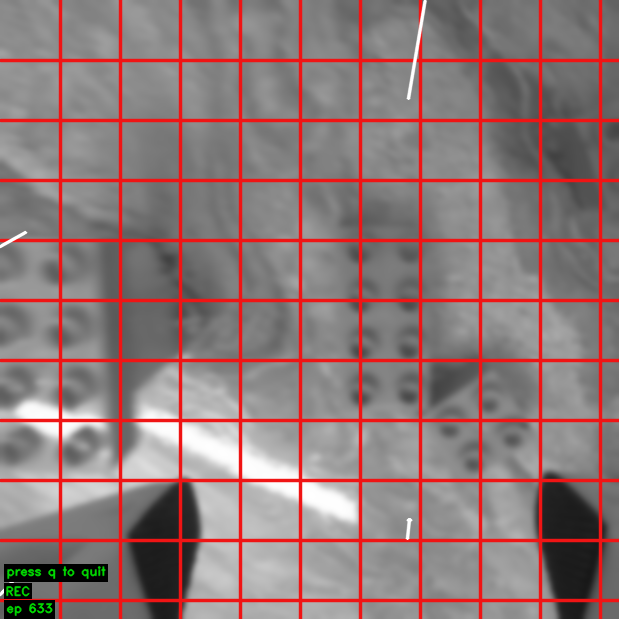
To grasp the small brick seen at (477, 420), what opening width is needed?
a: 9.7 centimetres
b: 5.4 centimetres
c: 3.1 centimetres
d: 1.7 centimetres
c
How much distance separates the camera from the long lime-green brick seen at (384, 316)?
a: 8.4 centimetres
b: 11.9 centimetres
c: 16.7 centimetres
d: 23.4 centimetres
c
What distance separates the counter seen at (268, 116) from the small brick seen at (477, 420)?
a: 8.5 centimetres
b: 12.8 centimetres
b
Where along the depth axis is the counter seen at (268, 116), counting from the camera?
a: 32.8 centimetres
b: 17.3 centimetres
b
